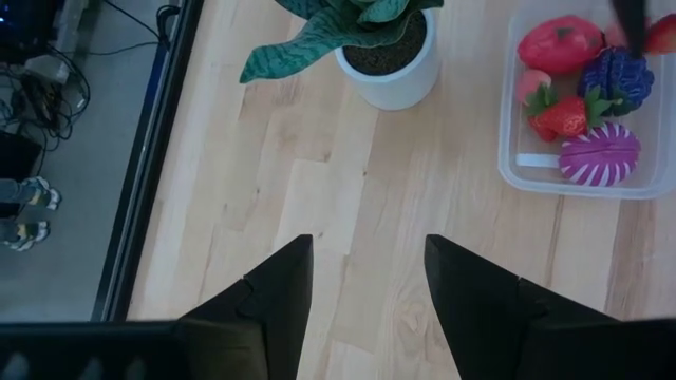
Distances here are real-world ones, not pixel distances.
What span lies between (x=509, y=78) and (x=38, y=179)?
2370mm

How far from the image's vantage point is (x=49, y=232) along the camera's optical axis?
6.119 ft

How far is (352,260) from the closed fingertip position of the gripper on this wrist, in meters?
0.27

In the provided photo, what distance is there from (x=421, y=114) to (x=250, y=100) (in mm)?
224

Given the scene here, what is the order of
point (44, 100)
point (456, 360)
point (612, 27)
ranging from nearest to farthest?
1. point (456, 360)
2. point (612, 27)
3. point (44, 100)

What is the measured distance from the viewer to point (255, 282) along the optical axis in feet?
0.24

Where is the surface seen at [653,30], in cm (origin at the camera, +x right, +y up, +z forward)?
(21.1, 11.0, 22.9)

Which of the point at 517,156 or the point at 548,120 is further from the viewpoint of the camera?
the point at 517,156

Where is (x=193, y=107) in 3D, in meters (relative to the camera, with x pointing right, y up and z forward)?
(-0.208, 0.122, 0.482)

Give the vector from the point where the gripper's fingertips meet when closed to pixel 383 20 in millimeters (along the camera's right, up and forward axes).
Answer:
(18, 132, 113)

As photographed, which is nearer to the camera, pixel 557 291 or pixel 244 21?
pixel 557 291

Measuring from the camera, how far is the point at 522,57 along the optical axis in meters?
0.31

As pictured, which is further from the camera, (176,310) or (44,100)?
(44,100)

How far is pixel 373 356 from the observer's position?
354 millimetres

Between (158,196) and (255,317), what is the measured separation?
0.49 m

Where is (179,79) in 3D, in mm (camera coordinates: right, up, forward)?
(-232, 163, 488)

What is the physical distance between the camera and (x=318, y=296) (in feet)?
1.26

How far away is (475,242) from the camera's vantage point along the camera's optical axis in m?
0.34

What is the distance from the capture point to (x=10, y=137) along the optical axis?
1.88m

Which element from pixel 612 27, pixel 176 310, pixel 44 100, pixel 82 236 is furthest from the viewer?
pixel 44 100

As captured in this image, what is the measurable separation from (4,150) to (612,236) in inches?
102.44

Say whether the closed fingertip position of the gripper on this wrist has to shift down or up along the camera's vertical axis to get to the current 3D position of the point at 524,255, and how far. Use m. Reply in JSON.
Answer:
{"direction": "down", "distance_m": 0.040}

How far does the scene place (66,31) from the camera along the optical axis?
1.79m

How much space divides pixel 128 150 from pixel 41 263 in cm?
81.6

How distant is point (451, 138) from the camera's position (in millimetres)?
356

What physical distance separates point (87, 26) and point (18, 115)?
26.74 inches

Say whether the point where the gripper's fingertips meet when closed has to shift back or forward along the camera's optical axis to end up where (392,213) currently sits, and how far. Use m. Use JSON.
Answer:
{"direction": "forward", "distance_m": 0.258}
